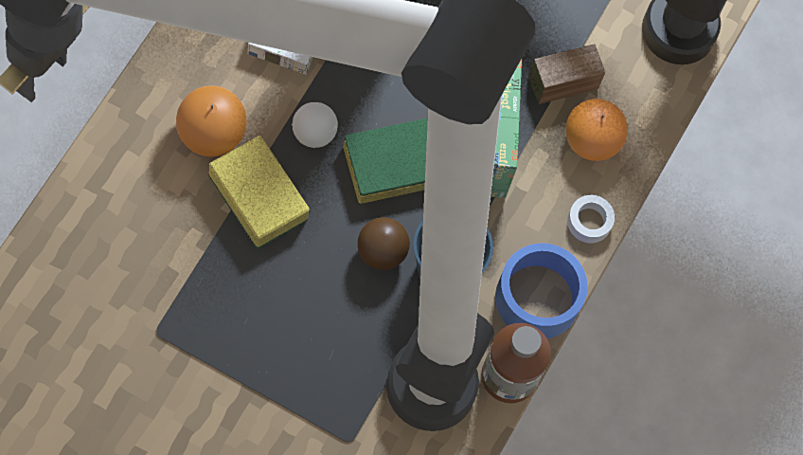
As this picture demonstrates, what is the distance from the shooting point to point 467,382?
88.57 inches

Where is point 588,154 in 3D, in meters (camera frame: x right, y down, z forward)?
(0.206, -0.081, 2.470)

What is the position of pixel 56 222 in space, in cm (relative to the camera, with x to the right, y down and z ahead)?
(-37.4, -0.6, 242.4)

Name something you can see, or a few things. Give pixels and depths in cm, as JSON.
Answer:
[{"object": "ball", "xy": [383, 244], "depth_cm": 238.9}]

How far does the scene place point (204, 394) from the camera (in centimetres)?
237.2

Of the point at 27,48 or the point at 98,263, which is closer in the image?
the point at 27,48

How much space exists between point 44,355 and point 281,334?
253 millimetres

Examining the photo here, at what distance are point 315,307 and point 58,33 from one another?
0.589 m

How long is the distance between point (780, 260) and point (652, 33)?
104.5 centimetres

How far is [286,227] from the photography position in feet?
7.953

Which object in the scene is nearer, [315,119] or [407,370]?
[407,370]

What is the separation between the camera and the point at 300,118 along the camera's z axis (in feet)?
8.016

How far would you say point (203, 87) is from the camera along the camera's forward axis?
243.3 cm

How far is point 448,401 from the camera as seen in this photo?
2.272m

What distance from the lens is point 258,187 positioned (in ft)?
7.939

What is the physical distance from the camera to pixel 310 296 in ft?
7.935

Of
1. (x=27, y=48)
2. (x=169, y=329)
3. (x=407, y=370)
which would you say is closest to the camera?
(x=27, y=48)

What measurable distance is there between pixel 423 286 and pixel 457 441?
353mm
